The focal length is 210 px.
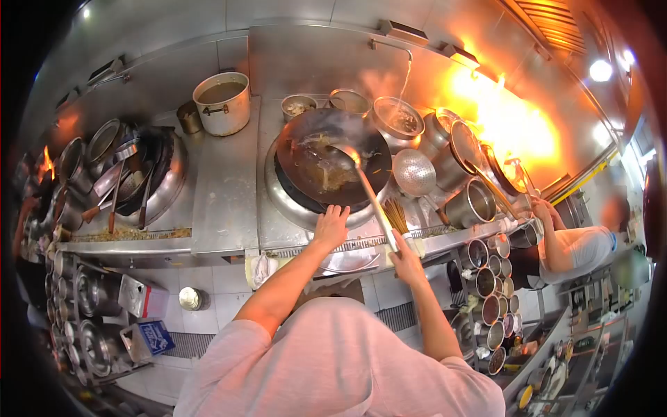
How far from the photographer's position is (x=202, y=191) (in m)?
0.77

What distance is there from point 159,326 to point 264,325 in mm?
1561

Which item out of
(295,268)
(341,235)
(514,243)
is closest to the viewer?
(295,268)

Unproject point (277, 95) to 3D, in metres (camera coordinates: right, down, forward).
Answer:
(-0.352, -0.669, 1.100)

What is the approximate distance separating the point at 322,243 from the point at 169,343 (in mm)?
1647

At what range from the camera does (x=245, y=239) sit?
73.5cm

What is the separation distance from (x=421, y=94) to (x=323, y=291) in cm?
180.2

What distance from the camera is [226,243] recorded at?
0.71m

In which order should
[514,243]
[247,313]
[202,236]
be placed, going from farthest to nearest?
[514,243] → [202,236] → [247,313]

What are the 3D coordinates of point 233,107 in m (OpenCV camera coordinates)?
(-0.454, -0.447, 0.788)

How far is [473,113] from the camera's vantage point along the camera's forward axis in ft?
4.43

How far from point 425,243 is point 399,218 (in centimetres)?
19.6

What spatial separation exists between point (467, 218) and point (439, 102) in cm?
114.5

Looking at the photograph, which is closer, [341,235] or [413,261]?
[413,261]

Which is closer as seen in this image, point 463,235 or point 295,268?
point 295,268

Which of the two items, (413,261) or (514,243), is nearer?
(413,261)

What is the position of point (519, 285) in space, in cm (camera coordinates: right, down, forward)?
(113.1, 47.4, 88.9)

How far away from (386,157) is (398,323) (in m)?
1.39

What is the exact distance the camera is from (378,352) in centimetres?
26.1

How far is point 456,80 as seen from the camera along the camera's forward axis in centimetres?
126.2

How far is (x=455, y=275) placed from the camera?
5.712 feet

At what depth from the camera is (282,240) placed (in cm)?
83.8

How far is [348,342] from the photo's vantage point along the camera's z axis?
0.941 feet
